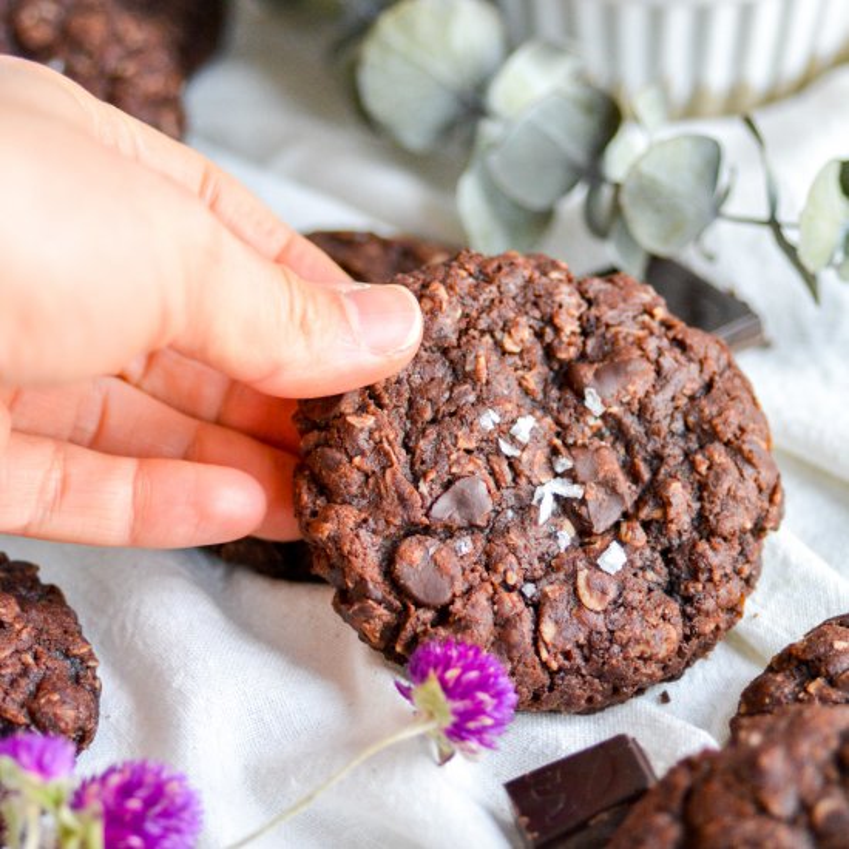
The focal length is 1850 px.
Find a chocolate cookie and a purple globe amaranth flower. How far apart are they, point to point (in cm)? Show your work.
Chocolate cookie: at (545, 483), depth ≈ 30.3 cm
Purple globe amaranth flower: at (460, 695), depth ≈ 28.0 cm
Difference in the image plane ≈ 3.5 cm
Depth difference = 30.3 - 28.0 = 2.3 cm
Straight-line distance = sqrt(difference in the image plane^2 + depth difference^2) = sqrt(3.5^2 + 2.3^2) = 4.2 cm
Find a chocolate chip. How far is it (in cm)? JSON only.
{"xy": [602, 485], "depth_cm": 30.4}
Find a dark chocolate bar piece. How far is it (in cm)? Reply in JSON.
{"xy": [706, 304], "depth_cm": 36.2}
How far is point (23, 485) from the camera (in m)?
0.317
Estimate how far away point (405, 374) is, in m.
0.306
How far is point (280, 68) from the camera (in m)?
0.457
